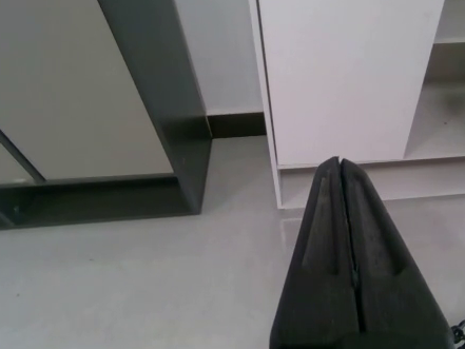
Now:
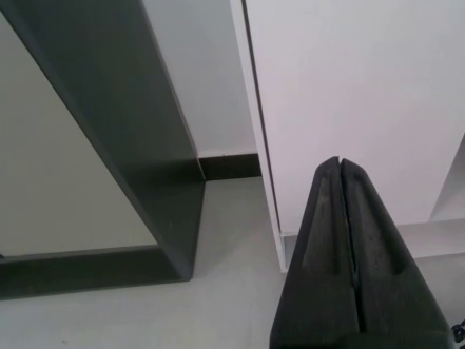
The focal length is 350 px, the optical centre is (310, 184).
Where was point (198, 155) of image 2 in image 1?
[207, 113]
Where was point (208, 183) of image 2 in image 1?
[214, 141]
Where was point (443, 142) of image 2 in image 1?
[409, 79]
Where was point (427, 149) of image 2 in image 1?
[396, 85]
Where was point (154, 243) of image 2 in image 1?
[171, 171]
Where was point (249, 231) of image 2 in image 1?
[251, 178]
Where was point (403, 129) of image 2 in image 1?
[375, 65]
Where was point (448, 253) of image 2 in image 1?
[424, 196]
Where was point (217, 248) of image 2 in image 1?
[223, 191]
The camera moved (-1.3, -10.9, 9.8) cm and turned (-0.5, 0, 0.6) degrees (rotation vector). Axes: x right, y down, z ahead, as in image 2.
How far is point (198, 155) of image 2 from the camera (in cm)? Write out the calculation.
In image 1: (207, 113)
Lens distortion: small
Without the rotation = (207, 113) rotated by (0.5, 0, -0.6) degrees = (206, 111)
Disparity in y = 111 - 155 = -44 px
Pixels from centre = 111 - 184 = -73 px
Depth = (focal length * move down - pixels from centre * move ahead) / disparity = (350 * (-10.9) - (-73) * 9.8) / (-44) = (-3815 - (-715.4)) / (-44) = -3099.6 / (-44) = 70.4 cm
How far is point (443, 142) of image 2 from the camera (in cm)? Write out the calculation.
In image 1: (409, 79)
Lens distortion: small
Without the rotation = (409, 79) rotated by (0.5, 0, -0.6) degrees = (408, 75)
Disparity in y = 75 - 142 = -67 px
Pixels from centre = 75 - 184 = -109 px
Depth = (focal length * move down - pixels from centre * move ahead) / disparity = (350 * (-10.9) - (-109) * 9.8) / (-67) = (-3815 - (-1068.2)) / (-67) = -2746.8 / (-67) = 41.0 cm
